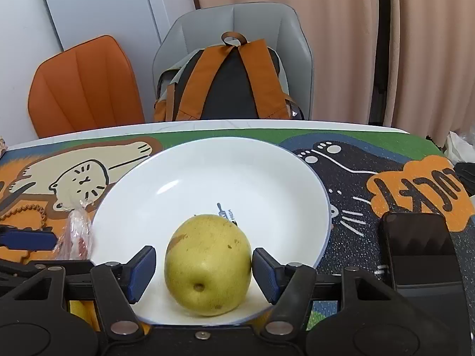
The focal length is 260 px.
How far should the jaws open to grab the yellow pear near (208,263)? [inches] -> It's about 2.3 inches across.
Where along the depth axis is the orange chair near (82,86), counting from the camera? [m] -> 0.951 metres or so.
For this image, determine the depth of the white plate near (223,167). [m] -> Close to 0.281 metres.
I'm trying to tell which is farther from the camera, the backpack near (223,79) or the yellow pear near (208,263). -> Looks like the backpack.
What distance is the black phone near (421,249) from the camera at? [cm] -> 16.3 centimetres from the camera.
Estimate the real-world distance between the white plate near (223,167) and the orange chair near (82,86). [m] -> Estimated: 0.935 metres.
